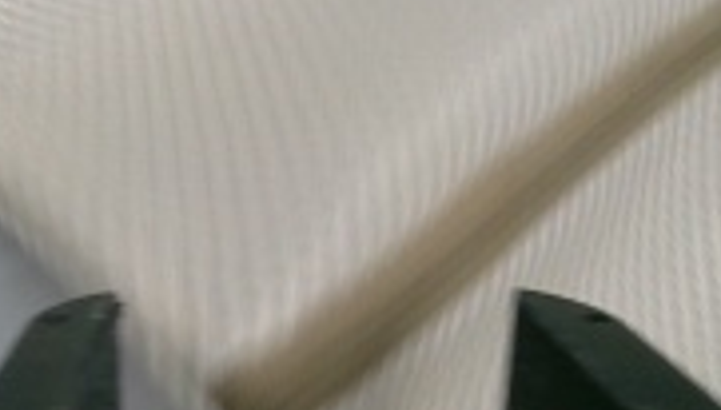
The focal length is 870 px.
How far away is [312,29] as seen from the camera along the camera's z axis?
0.185m

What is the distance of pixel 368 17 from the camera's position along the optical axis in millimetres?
193

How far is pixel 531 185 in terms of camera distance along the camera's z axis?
182 mm

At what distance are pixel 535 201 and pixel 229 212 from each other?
0.067m

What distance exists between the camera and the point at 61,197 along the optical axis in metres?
0.129

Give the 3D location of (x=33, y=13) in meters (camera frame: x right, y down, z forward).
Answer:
(-0.061, -0.036, 0.160)

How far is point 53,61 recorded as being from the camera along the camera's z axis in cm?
15.5

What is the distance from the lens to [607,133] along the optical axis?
0.663 feet

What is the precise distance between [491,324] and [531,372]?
6.9cm

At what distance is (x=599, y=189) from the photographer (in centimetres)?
19.5

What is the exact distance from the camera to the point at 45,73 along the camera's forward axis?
151 millimetres

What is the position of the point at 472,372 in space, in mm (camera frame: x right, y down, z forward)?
(18, 29, 149)

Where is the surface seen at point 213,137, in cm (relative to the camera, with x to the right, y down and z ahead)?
(-2.7, -1.2, 15.6)

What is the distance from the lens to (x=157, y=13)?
17.3 cm
